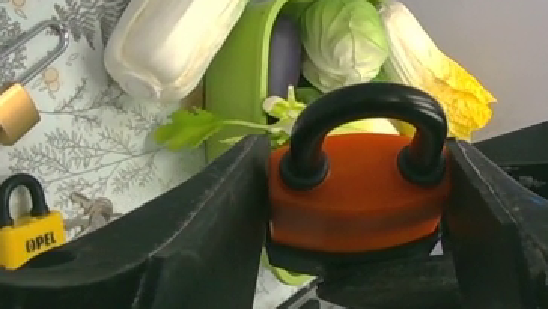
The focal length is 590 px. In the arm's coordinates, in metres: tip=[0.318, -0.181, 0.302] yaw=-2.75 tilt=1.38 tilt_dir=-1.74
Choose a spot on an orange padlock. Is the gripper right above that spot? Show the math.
Orange padlock: pixel (354, 198)
Going straight down, the gripper lands at: (356, 150)
Offset right in the picture: about -0.017 m
Offset up in the picture: about -0.010 m
Picture right, in the arm's axes = (cos(yaw), sin(yaw)) = (cos(-2.75), sin(-2.75)) = (-0.924, -0.382)
Picture up, in the arm's axes = (-sin(yaw), cos(yaw)) = (0.382, -0.924)
Move = offset right * picture right + offset up * picture up = -0.017 * (-0.924, -0.382) + (-0.010) * (0.382, -0.924) = (0.012, 0.016) m
Goal = tip + move = (0.318, -0.181) + (0.012, 0.016) = (0.330, -0.165) m
Distance to move = sqrt(0.012^2 + 0.016^2) = 0.02000 m
Lined up (within 0.02 m)? 0.02000 >= 0.02, so no
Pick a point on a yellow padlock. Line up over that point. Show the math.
Yellow padlock: pixel (9, 243)
Going straight down, the gripper lands at: (356, 150)
Offset right in the picture: about 0.110 m (as if seen from straight overhead; perspective puts the point's pixel left of the landing spot)
Offset up in the picture: about -0.057 m
Picture right, in the arm's axes = (cos(yaw), sin(yaw)) = (cos(-2.75), sin(-2.75)) = (-0.924, -0.382)
Picture up, in the arm's axes = (-sin(yaw), cos(yaw)) = (0.382, -0.924)
Move = offset right * picture right + offset up * picture up = 0.110 * (-0.924, -0.382) + (-0.057) * (0.382, -0.924) = (-0.123, 0.011) m
Goal = tip + move = (0.318, -0.181) + (-0.123, 0.011) = (0.195, -0.170) m
Distance to move = sqrt((-0.123)^2 + 0.011^2) = 0.123 m
Lined up already (within 0.02 m)? 0.123 >= 0.02, so no
